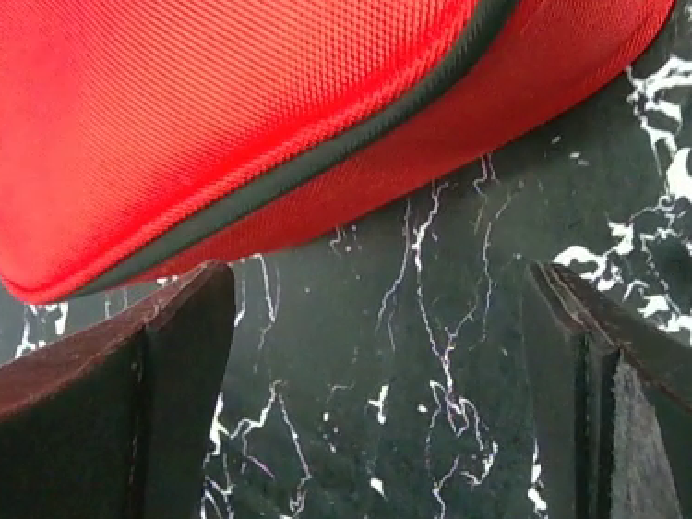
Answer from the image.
**What distance separates point 19,132 from the camera in cm?**
About 23.0 centimetres.

**How far into the scene is point 192,226, counting from the camera in cm?**
About 19.0 centimetres.

**What's the depth to point 82,379 in cm?**
About 8.8 centimetres.

**Check which of point 541,74 and point 120,85 is farther from the camera.**
Point 120,85.

**Tell me how far into the scene point 689,23 sits, measured from the camera. Report lengths in cm.**
About 18.7 centimetres.

